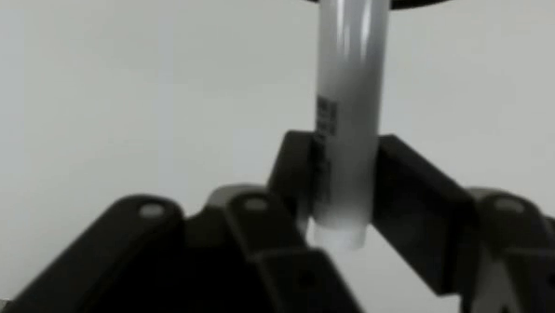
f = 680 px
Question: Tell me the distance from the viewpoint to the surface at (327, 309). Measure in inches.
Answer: Approximately 3.7 inches.

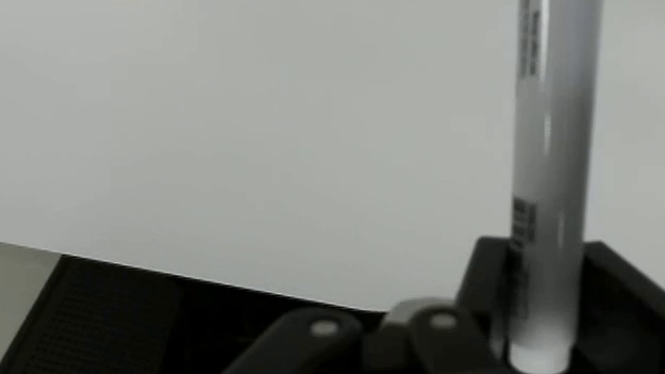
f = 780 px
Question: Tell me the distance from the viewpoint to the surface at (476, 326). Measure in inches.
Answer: Approximately 4.8 inches.

